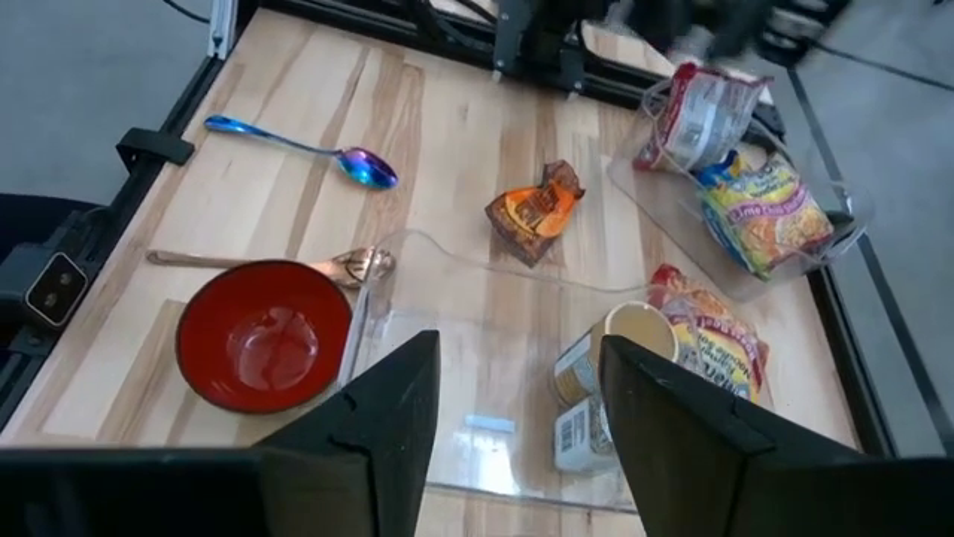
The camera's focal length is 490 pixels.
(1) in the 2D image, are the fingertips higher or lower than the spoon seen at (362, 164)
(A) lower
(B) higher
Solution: A
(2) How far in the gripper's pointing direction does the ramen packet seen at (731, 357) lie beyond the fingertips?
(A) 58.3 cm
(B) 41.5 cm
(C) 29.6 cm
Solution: C
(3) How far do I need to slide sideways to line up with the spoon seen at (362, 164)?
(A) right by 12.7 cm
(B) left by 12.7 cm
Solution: B
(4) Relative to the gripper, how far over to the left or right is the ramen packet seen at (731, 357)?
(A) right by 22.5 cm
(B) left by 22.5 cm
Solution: A
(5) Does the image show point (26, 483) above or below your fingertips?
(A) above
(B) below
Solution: B
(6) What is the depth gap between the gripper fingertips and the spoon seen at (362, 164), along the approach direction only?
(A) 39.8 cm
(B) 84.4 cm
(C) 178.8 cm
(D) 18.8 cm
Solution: A
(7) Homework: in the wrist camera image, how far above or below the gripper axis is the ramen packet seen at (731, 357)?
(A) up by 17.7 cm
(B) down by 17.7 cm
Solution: B
